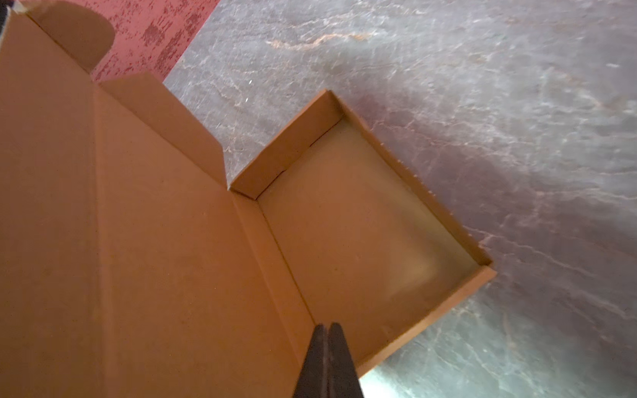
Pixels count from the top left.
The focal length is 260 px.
Q: Say the depth of the surface at [477, 226]. Use millimetres. No need to be exact.
A: 196 mm
Q: What's the camera's distance to the surface at [338, 367] in millimetres? No need to be exact.
A: 72 mm
Q: Can you tell how far the surface at [446, 102] is from the camera in millimetres? No need to be exact.
A: 234 mm
Q: Out of the surface at [493, 316] and the surface at [301, 121], which is closer in?
A: the surface at [493, 316]
Q: Give me the range from the camera to the surface at [385, 101]. Use millimetres. No need to be exact.
A: 265 mm
Q: Please report the distance between the lens and the surface at [59, 150]. Use millimetres. No need to be exact.
A: 109 mm
